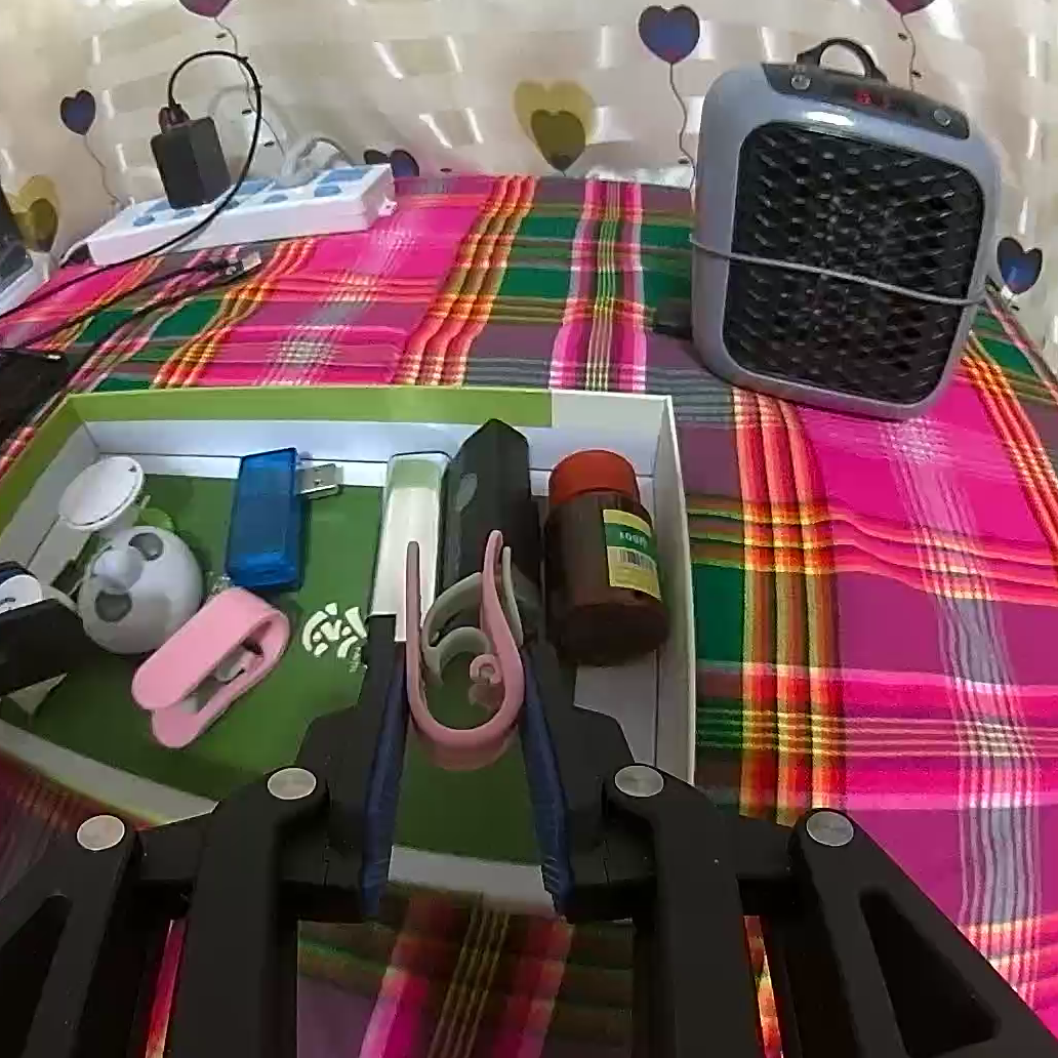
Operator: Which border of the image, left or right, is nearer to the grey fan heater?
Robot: right
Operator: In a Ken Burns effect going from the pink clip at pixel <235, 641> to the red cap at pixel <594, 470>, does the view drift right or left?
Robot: right
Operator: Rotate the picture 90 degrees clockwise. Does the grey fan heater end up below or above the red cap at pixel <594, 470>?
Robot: below
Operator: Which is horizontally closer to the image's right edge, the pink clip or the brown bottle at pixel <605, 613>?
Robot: the brown bottle
